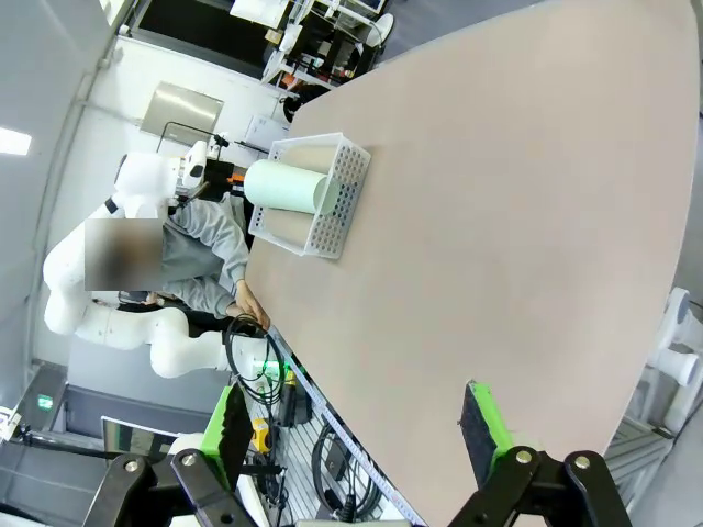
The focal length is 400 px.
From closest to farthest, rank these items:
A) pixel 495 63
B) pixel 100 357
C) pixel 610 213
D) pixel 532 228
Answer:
pixel 610 213
pixel 532 228
pixel 495 63
pixel 100 357

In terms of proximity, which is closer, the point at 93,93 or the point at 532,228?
the point at 532,228

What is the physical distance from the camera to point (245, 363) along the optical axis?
1.110 meters

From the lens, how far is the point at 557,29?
0.343m

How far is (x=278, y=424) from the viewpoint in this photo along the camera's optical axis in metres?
1.021

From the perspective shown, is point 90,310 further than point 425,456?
Yes

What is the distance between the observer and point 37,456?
2.779m

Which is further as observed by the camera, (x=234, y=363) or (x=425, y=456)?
(x=234, y=363)

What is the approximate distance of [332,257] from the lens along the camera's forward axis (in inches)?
26.46

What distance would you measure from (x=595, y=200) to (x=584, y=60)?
0.511 feet

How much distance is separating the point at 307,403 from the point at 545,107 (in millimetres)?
851

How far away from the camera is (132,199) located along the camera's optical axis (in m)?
0.694

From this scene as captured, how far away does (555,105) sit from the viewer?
340mm

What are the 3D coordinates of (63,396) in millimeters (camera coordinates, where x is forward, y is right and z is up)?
(3578, -3352, -1391)

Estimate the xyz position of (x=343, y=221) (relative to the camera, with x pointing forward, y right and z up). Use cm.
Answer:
(66.1, -1.7, 9.2)

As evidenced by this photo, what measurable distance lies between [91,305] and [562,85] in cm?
110.7

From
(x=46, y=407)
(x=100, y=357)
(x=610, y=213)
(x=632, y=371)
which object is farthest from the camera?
(x=100, y=357)

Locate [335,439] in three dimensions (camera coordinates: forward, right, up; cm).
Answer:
(79.2, -3.8, -34.5)

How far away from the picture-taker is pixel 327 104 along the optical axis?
0.951 meters

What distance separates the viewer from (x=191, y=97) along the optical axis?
3.892m

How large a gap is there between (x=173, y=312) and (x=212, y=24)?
4235 mm

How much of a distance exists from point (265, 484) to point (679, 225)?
3.845 feet

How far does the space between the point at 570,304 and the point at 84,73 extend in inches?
178.32
